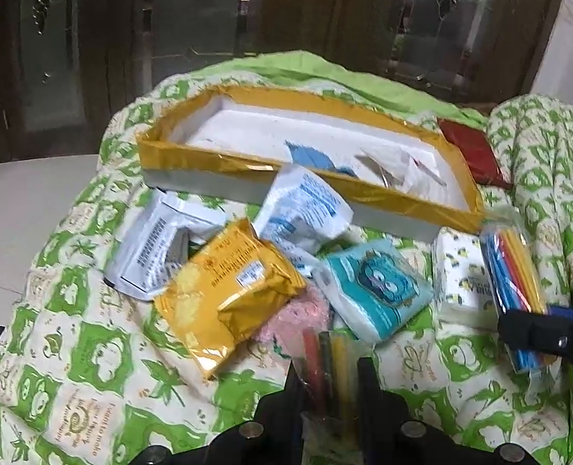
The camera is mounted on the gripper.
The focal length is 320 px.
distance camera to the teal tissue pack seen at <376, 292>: 0.170 m
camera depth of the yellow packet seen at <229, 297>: 0.148 m
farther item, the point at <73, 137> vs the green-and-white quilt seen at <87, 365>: The point at <73, 137>
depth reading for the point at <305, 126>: 0.384 m
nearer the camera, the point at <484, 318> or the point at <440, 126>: The point at <484, 318>
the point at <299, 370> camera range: 0.104 m
